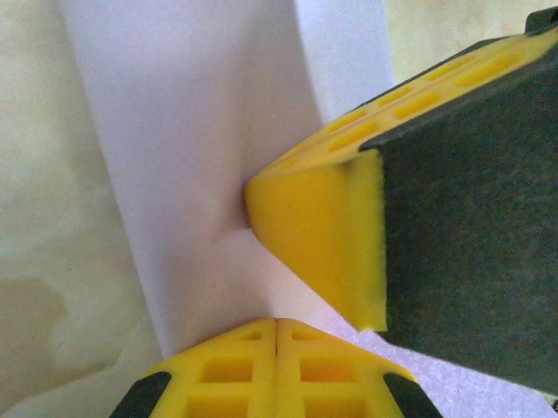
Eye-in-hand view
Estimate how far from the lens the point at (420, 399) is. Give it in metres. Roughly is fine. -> 0.06 metres
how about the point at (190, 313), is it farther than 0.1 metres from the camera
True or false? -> false
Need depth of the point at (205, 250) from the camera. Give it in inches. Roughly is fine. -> 3 inches
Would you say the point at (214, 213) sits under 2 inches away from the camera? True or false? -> false
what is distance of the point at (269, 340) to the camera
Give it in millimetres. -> 77 millimetres
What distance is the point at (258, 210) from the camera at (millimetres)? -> 78 millimetres
